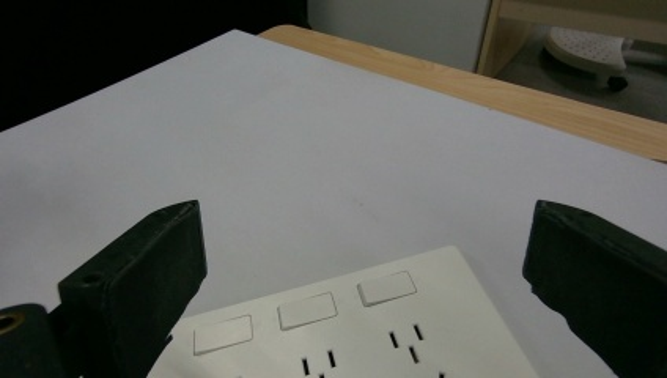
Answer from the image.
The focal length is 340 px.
Operator: Need depth of the spot at (43,177) from the camera.
A. 4.3 in B. 7.3 in C. 2.6 in D. 12.3 in
Robot: D
Operator: ok so the spot at (579,161) and the spot at (176,140), which one is further away from the camera in this shot
A. the spot at (176,140) B. the spot at (579,161)
Robot: A
Operator: The spot at (288,163) — depth?
A. 24.3 in B. 11.8 in C. 50.0 in D. 102.8 in
Robot: B
Operator: How much distance separates the camera from the spot at (187,189)?
A. 5.6 in B. 11.3 in
Robot: B
Operator: How far from the spot at (43,177) is the spot at (501,140)?
A. 26.6 in B. 16.3 in
Robot: B
Operator: What depth would a depth sensor at the camera report for the spot at (200,180)?
A. 5.6 in B. 11.5 in C. 23.5 in D. 47.9 in
Robot: B
Operator: From the camera, how far is the spot at (501,140)?
A. 11.7 in B. 21.2 in
Robot: A
